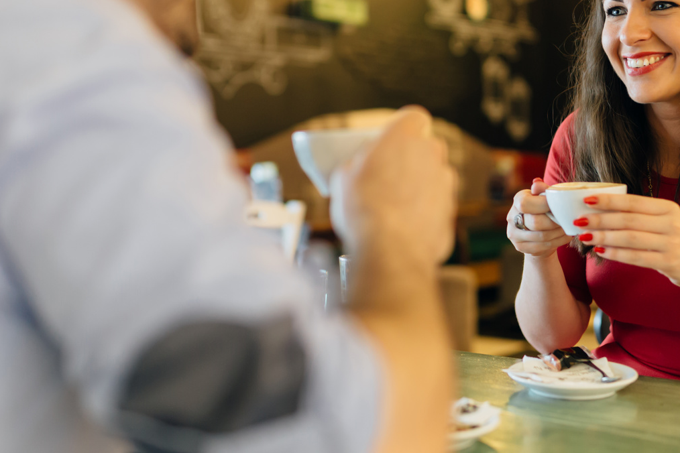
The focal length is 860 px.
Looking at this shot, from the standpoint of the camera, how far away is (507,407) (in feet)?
3.81

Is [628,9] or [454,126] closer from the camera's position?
[628,9]

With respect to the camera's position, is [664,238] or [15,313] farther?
[664,238]

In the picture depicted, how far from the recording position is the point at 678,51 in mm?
1572

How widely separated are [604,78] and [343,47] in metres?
4.79

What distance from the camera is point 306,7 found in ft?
19.7

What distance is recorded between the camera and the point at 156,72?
48 centimetres

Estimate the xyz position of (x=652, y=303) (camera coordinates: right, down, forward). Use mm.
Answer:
(562, 140, 1526)

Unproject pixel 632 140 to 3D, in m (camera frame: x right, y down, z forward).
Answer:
(0.60, -0.18, 1.72)

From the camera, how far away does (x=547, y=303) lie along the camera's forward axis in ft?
5.29

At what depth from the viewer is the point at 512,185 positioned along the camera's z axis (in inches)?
307

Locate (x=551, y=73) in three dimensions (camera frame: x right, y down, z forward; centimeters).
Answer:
(214, -155, 855)

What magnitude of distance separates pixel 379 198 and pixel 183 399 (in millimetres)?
234

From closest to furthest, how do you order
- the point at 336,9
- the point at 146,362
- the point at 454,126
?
the point at 146,362
the point at 336,9
the point at 454,126

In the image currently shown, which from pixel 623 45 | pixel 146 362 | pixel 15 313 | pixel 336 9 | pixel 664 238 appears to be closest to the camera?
pixel 146 362

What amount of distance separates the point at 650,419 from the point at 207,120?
2.65ft

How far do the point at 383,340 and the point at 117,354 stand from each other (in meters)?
0.16

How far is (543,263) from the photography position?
5.14ft

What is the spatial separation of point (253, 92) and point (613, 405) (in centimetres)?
489

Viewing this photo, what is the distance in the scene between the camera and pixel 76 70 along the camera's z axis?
1.51 ft

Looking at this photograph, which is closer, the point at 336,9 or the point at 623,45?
the point at 623,45

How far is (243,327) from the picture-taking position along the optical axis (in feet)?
1.46

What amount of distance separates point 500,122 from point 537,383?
7072 mm
